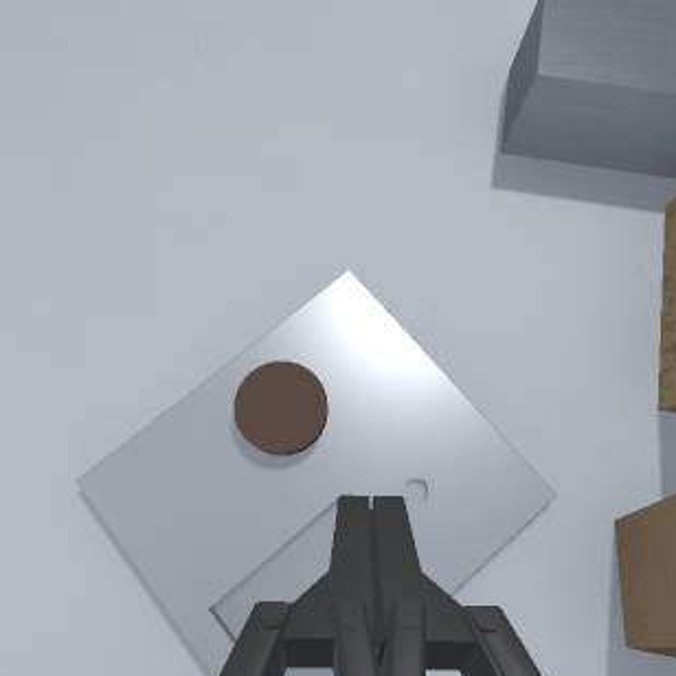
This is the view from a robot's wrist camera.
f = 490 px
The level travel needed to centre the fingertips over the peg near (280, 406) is 2 inches.
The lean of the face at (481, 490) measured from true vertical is 90 degrees.
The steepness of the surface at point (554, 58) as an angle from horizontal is 0 degrees.
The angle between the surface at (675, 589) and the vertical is 0 degrees.
